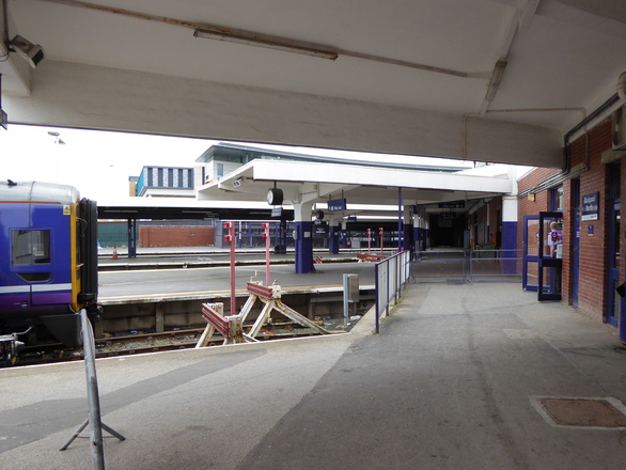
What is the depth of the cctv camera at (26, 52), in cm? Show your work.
Opposite edges: (11, 39), (42, 60)
True size ≈ 33.7 cm
Size in pixels = sqrt((42 - 11)^2 + (60 - 39)^2) = 37 px
Focal length ≈ 420 px
Distance from the camera = focal length * true size / size in pixels = 420 * 33.7 / 37 = 382.5 cm
